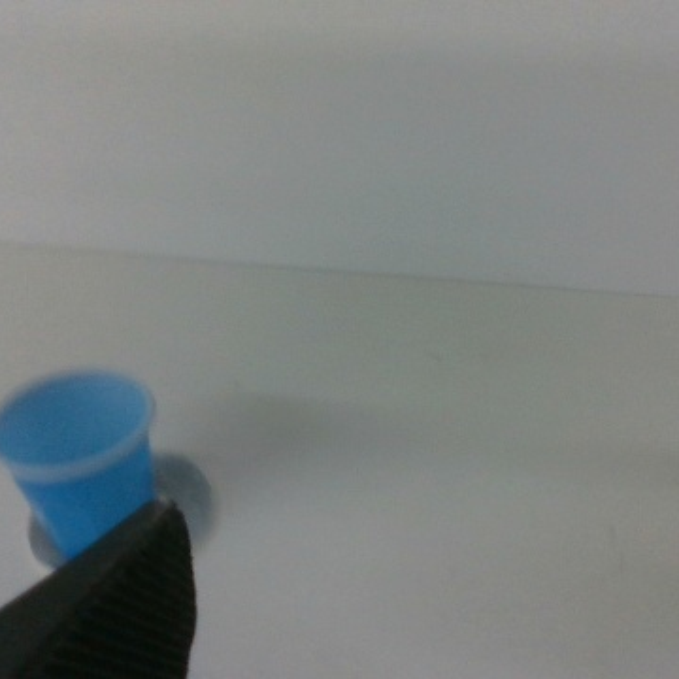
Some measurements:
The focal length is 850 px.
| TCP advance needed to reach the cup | 26.8 centimeters. |
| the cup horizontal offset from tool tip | Left: 16.7 centimeters. |
